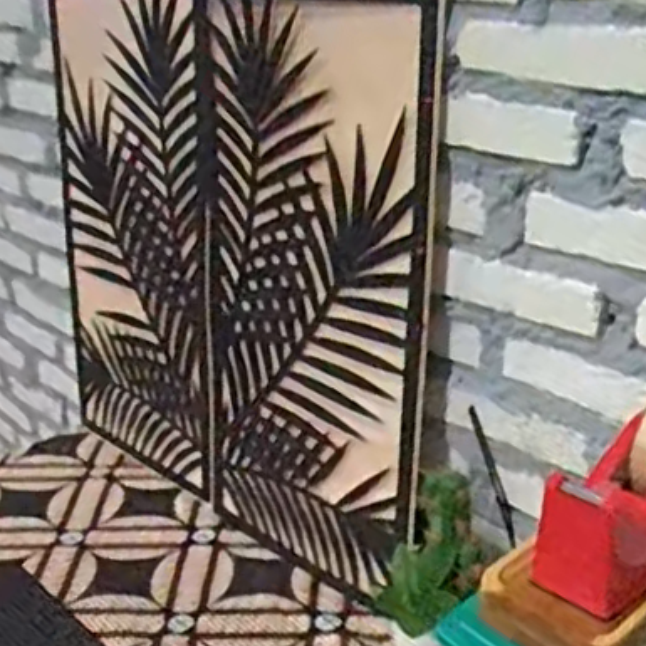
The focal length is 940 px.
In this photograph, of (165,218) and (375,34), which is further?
(165,218)

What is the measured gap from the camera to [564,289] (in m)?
0.73

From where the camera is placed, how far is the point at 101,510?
109.9 cm

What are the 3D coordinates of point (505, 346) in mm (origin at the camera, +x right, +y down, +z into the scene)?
(155, 20, 792)

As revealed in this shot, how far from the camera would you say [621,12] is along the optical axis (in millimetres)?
629

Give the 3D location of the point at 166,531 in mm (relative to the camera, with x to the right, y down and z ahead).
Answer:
(-180, 239, 1074)

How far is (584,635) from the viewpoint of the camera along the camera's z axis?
56.5cm

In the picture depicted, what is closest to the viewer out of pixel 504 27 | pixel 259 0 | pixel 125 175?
pixel 504 27

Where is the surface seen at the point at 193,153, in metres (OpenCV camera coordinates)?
(-0.136, -0.178, 0.994)

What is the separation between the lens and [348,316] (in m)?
0.88

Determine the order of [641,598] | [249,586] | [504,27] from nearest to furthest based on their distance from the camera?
1. [641,598]
2. [504,27]
3. [249,586]

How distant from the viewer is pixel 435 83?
74.8 cm

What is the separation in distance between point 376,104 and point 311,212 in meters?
0.13

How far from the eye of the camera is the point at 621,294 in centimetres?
69.8

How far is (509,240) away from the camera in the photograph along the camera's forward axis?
75.8 cm

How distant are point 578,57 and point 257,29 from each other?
33.2cm

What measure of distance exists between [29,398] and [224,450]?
0.61 m

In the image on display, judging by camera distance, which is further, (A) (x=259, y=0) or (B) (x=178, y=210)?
(B) (x=178, y=210)

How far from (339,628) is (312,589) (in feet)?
0.20

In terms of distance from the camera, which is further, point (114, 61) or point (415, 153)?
point (114, 61)

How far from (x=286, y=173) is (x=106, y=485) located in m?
0.49

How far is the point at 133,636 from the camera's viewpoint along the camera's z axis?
90.8 cm

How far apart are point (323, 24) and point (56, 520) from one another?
642 millimetres
